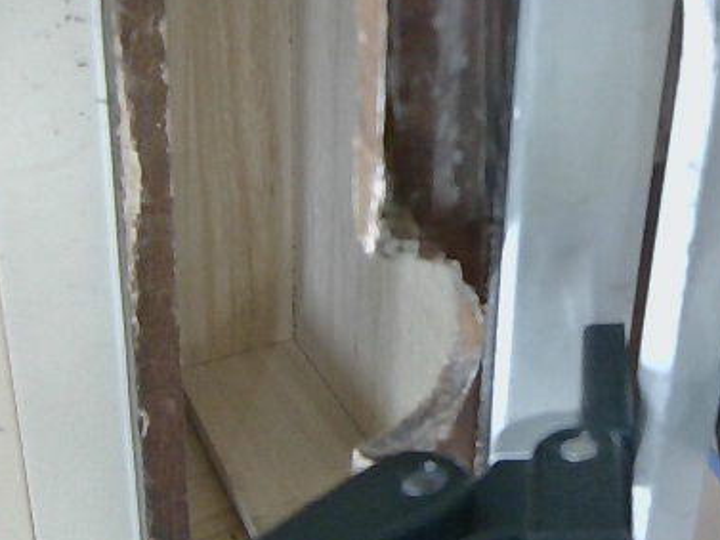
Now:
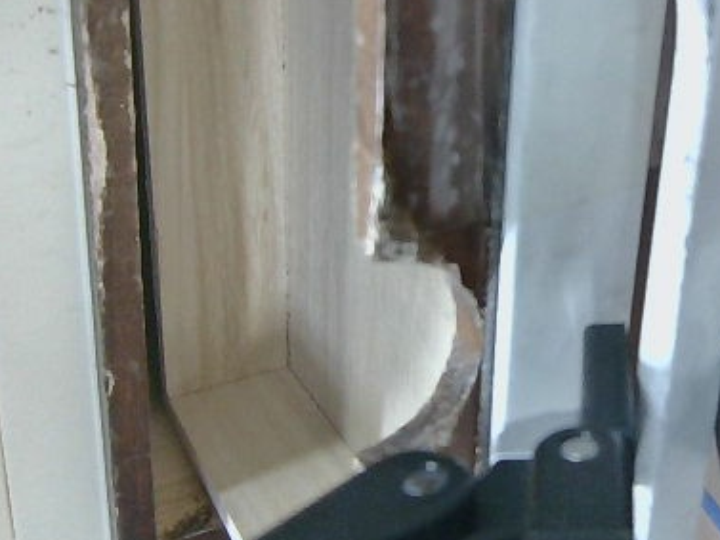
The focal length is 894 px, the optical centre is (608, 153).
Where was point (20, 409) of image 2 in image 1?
[46, 452]
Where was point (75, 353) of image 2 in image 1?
[106, 392]
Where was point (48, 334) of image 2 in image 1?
[77, 372]
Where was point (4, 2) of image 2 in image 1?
[28, 11]
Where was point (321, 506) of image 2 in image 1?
on the gripper
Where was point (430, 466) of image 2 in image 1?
on the gripper
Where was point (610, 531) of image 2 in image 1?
on the gripper
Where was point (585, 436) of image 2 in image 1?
on the gripper
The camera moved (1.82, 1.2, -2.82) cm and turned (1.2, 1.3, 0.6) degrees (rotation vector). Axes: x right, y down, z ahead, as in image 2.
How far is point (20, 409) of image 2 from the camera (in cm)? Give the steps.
Match in image 1: (46, 452)
Lens distortion: small
With the camera's turn undone = (46, 452) rotated by (-1.2, -1.3, -0.6) degrees = (16, 484)
Disparity in y = 484 − 409 = 75 px
Pixels from centre = 484 − 153 = 331 px
Depth = (focal length × move down − pixels from centre × move ahead) ÷ disparity = (894 × 1.2 − 331 × (-2.82)) ÷ 75 = (1072.8 − (-933.42)) ÷ 75 = 2006.22 ÷ 75 = 26.7 cm
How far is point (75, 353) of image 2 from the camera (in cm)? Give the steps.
Match in image 1: (106, 392)
Lens distortion: small
With the camera's turn undone = (106, 392) rotated by (-1.2, -1.3, -0.6) degrees = (79, 421)
Disparity in y = 421 − 353 = 68 px
Pixels from centre = 421 − 153 = 268 px
Depth = (focal length × move down − pixels from centre × move ahead) ÷ disparity = (894 × 1.2 − 268 × (-2.82)) ÷ 68 = (1072.8 − (-755.76)) ÷ 68 = 1828.56 ÷ 68 = 26.9 cm
